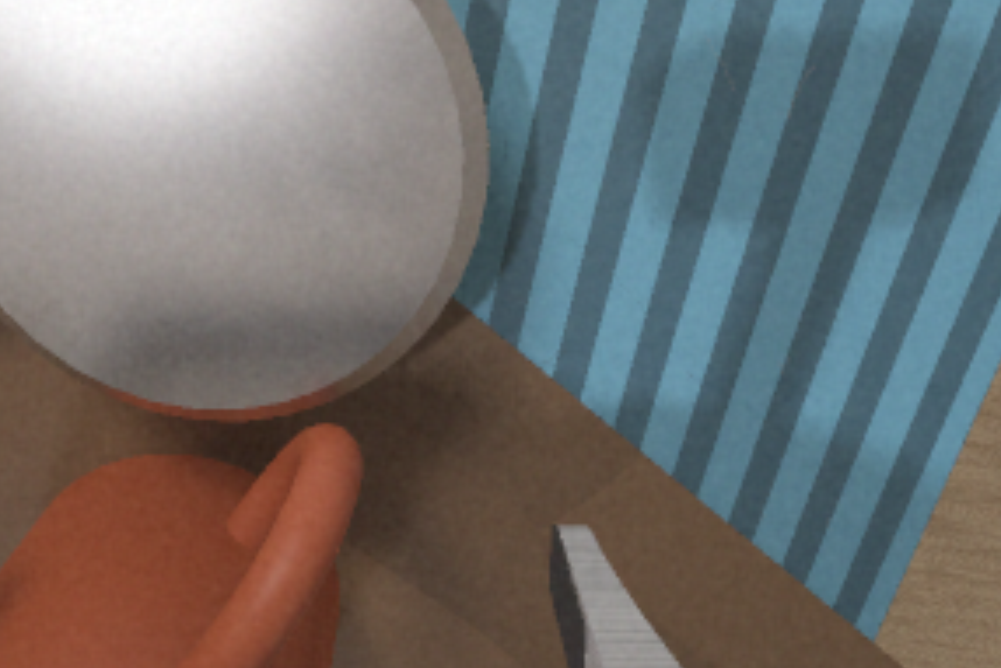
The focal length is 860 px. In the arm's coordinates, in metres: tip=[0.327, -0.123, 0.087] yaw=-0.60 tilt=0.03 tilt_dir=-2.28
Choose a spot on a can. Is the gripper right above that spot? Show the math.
Can: pixel (201, 131)
Going straight down, the gripper lands at: (280, 480)
Gap right in the image ≈ -0.006 m
Gap up in the image ≈ 0.062 m
Image right, in the arm's axes = (cos(yaw), sin(yaw)) = (cos(-0.60), sin(-0.60)) = (0.825, -0.565)
Image up, in the arm's axes = (-sin(yaw), cos(yaw)) = (0.565, 0.825)
Move = gap right * image right + gap up * image up = -0.006 * (0.825, -0.565) + 0.062 * (0.565, 0.825) = (0.030, 0.055) m
Target = tip + move = (0.327, -0.123) + (0.030, 0.055) = (0.357, -0.068) m
Distance to move = sqrt(0.030^2 + 0.055^2) = 0.063 m
Lined up (within 0.02 m)? 0.063 >= 0.02, so no
